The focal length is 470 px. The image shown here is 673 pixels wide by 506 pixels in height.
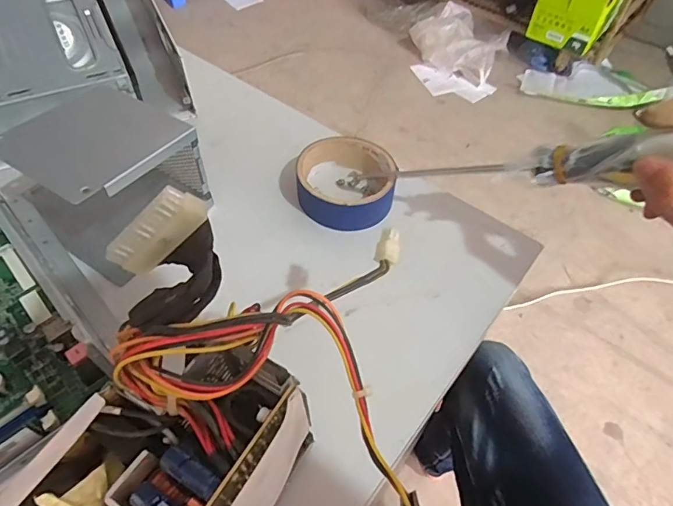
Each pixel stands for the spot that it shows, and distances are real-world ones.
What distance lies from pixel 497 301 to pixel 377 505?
2.461 ft

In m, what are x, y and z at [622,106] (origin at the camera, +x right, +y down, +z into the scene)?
(1.077, -0.552, 1.759)

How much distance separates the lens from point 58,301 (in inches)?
10.70

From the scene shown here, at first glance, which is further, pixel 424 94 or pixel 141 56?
pixel 424 94

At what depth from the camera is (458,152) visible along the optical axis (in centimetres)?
169.8

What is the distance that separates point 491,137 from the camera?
67.73 inches

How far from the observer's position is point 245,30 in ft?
7.411

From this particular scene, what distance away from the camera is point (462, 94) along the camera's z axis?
1946 millimetres

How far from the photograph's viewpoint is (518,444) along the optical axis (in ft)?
1.646

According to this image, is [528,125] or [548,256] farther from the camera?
[528,125]

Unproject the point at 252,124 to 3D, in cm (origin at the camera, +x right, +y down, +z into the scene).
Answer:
(-8.9, -13.6, 49.5)

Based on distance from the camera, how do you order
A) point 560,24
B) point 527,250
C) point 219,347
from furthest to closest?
point 560,24 > point 527,250 > point 219,347

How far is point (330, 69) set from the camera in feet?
6.597

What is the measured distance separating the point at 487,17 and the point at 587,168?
80.13 inches

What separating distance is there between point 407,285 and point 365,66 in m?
1.834

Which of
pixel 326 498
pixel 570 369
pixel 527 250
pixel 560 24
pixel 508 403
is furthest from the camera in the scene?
pixel 560 24

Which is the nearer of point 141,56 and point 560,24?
point 141,56

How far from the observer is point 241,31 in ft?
7.395

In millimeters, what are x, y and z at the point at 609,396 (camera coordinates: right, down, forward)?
(657, 344, 1124)

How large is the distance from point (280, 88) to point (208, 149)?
1.589 metres

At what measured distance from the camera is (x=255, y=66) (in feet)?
6.706

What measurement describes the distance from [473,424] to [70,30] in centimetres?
62.1

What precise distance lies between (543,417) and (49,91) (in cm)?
62.1
